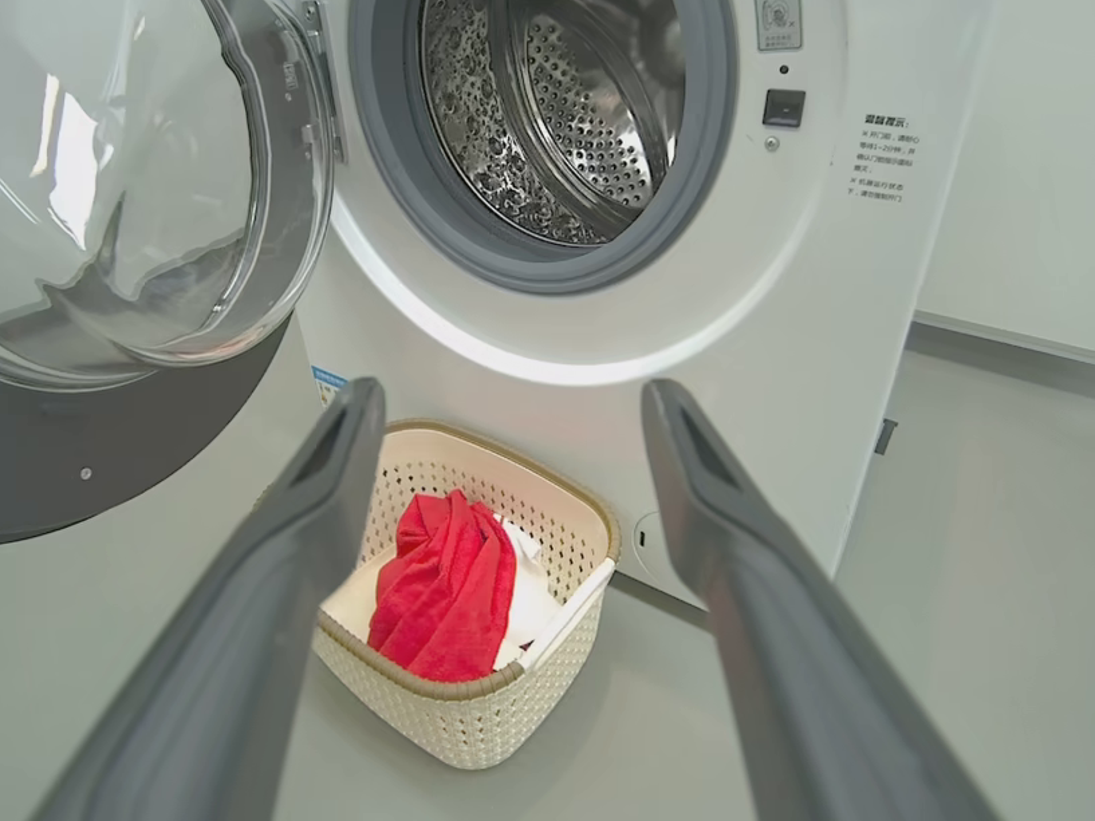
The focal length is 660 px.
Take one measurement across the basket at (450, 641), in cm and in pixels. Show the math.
Real size ≈ 24.0 cm
Endpoints: (414, 741), (518, 460)
Size in the image = √((518 − 414)² + (741 − 460)²) = 300 px
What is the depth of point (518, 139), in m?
0.497
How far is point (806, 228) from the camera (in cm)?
38.8
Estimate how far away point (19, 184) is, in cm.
31.8
